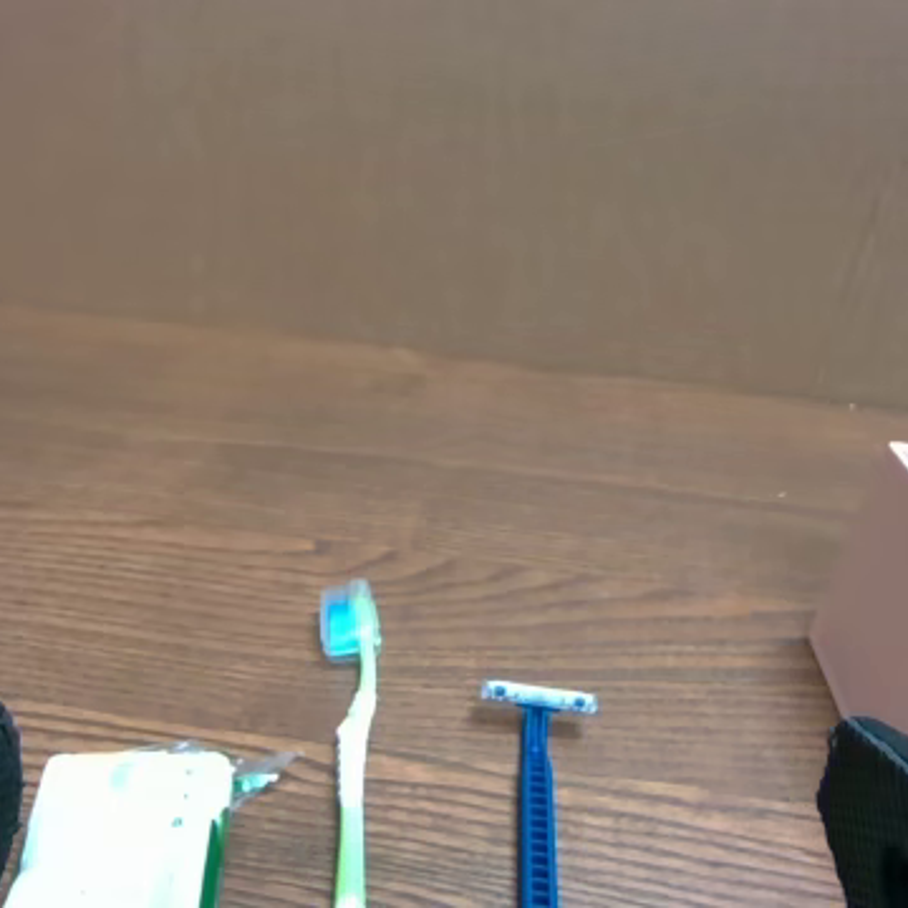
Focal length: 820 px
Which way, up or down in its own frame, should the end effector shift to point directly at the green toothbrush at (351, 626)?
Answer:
down
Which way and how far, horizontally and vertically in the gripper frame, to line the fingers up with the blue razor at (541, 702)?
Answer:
right 43 mm, then down 148 mm
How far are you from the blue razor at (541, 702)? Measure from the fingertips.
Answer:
228 mm
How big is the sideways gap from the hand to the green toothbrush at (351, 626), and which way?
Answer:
left 32 mm
